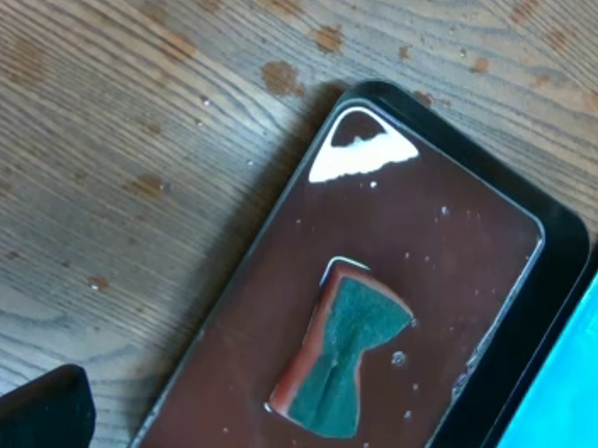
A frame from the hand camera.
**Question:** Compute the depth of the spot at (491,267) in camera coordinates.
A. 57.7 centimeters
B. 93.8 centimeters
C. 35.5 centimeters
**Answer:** C

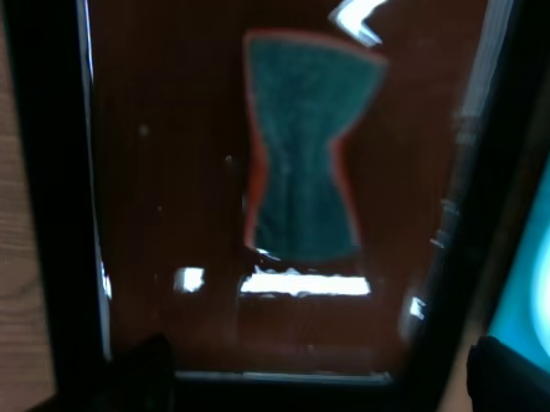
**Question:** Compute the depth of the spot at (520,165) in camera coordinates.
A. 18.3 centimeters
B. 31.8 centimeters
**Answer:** A

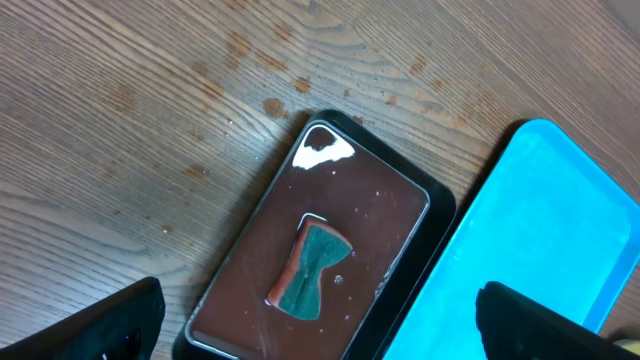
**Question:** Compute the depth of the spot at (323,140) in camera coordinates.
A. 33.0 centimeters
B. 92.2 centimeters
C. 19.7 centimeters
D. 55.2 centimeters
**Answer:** A

